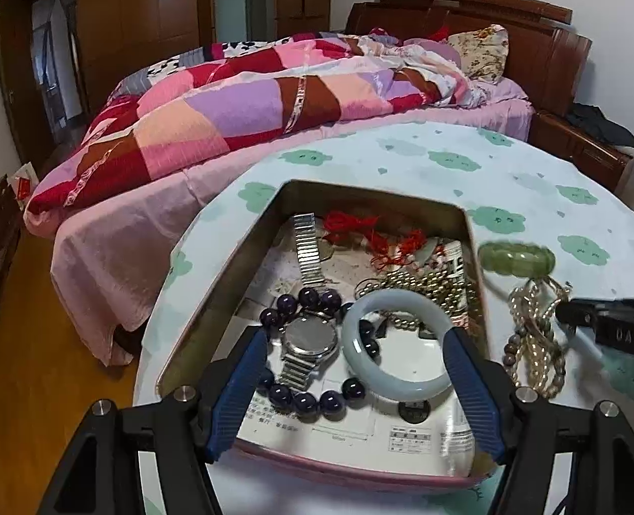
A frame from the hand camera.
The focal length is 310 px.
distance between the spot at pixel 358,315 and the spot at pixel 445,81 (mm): 1183
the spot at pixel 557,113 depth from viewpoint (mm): 1057
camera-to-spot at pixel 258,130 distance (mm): 743
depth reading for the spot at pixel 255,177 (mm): 336
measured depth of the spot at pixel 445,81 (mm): 990
